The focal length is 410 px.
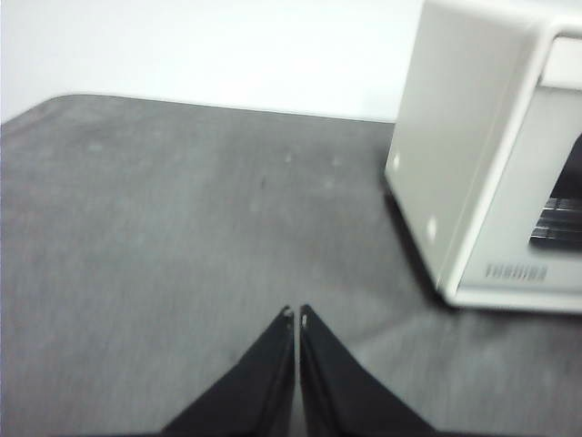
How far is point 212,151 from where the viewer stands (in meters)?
0.528

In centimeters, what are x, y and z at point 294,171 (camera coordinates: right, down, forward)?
(-0.5, -5.7, 50.0)

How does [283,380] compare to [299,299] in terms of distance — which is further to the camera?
[299,299]

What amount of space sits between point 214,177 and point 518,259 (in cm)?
31.9

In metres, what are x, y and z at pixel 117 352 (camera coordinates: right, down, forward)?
(-0.110, 0.082, 0.253)

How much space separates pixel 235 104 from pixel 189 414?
68.3cm

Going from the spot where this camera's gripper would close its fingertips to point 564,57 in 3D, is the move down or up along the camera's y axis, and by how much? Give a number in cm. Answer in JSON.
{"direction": "up", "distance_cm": 10.7}

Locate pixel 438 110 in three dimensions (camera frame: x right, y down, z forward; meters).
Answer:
(0.105, -0.081, 0.310)

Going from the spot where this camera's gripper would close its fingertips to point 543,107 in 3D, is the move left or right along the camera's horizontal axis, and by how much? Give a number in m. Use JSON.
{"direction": "right", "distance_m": 0.125}

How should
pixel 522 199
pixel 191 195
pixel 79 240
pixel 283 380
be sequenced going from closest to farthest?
pixel 283 380
pixel 522 199
pixel 79 240
pixel 191 195

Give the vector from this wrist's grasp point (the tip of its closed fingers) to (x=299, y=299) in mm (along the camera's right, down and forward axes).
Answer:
(0, 31, 184)

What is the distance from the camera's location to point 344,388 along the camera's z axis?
7.6cm

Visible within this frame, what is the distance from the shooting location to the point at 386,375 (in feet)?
0.840

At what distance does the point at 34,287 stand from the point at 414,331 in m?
0.270

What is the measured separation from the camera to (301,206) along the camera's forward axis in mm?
430

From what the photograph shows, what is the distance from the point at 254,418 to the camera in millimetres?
69

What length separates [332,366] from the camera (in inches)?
3.30

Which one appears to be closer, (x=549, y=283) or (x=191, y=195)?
(x=549, y=283)

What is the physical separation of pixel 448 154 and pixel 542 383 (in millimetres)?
158

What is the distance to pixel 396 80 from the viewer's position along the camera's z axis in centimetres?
68.9

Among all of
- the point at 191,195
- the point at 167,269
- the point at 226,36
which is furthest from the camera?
the point at 226,36

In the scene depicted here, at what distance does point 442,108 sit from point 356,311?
6.36 inches

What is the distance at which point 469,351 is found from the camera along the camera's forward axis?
0.916 feet

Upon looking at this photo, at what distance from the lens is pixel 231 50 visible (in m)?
0.662

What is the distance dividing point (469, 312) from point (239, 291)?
173 millimetres

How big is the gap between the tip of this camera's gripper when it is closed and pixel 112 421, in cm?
15.5

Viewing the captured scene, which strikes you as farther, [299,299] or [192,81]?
[192,81]
